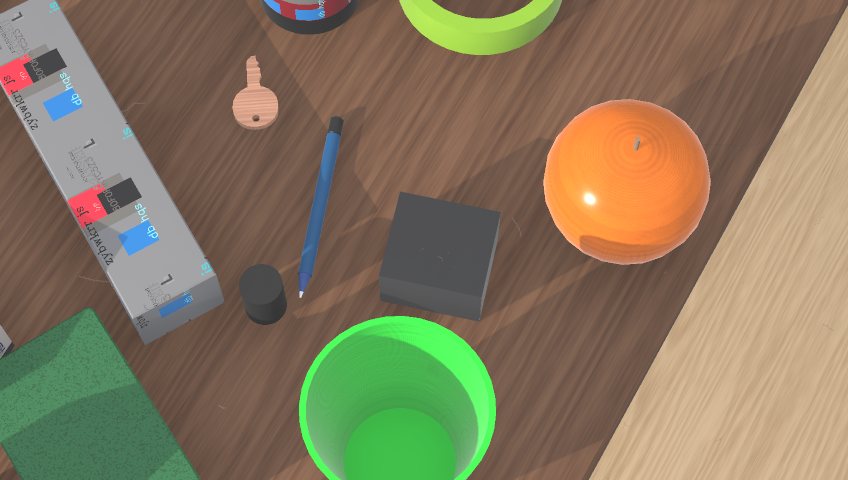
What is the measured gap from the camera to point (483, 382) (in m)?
0.727

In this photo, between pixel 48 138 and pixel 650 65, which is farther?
pixel 650 65

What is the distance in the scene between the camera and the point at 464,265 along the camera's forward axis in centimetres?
80.9

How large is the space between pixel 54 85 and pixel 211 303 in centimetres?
13.9

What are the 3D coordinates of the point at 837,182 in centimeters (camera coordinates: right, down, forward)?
(47.0, -6.5, 186.7)

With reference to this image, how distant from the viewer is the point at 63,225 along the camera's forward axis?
855 millimetres

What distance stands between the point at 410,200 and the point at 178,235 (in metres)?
0.116

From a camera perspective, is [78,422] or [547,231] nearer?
[78,422]

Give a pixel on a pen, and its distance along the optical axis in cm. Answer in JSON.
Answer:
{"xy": [320, 202], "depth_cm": 85.2}

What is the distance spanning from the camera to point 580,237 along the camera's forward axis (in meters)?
0.805

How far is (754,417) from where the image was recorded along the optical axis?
176.0 centimetres

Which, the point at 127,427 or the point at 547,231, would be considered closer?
the point at 127,427

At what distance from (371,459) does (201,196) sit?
16.9cm

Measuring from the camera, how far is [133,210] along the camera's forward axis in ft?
2.673

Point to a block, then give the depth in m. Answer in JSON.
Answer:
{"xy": [439, 256], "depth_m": 0.811}

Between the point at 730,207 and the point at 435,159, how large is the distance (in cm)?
15.7

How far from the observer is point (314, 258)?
33.16 inches

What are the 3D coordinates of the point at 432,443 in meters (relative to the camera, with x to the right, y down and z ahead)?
(0.004, 0.100, 0.806)

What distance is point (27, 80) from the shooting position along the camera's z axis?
2.765 ft
